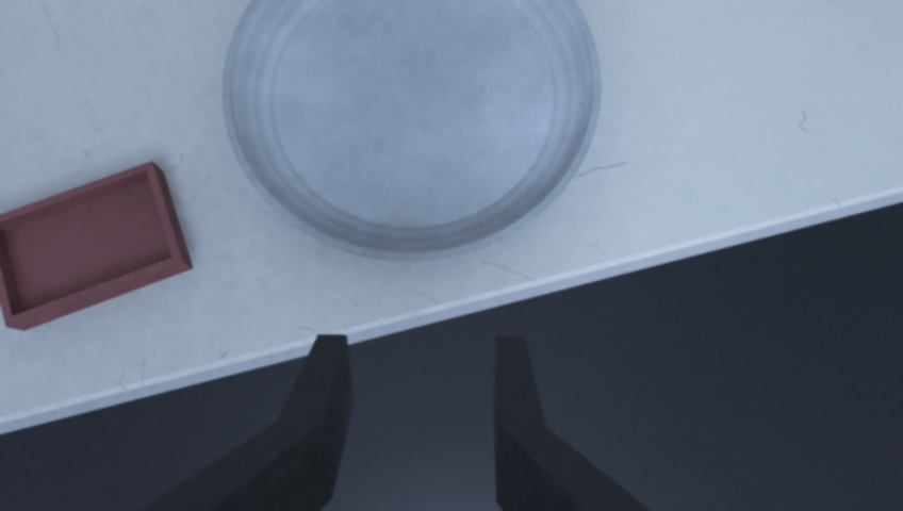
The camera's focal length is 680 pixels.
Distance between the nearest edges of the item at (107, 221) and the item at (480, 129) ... 33 mm
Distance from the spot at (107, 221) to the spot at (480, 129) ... 156 mm
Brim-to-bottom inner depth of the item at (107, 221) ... 8 mm
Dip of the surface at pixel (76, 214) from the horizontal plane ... 0 deg
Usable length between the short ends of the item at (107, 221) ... 62 mm
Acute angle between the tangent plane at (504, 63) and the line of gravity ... 90 deg
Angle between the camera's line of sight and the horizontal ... 76 deg
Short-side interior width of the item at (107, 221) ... 38 mm
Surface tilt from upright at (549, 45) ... 58 deg
